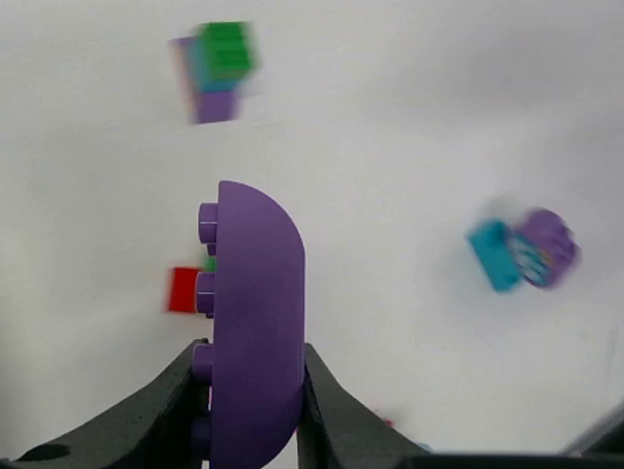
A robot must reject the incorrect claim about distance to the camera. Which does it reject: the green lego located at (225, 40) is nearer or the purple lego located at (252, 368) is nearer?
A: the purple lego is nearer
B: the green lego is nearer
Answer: B
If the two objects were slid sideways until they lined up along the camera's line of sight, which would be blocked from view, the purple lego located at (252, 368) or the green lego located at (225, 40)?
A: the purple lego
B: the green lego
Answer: B
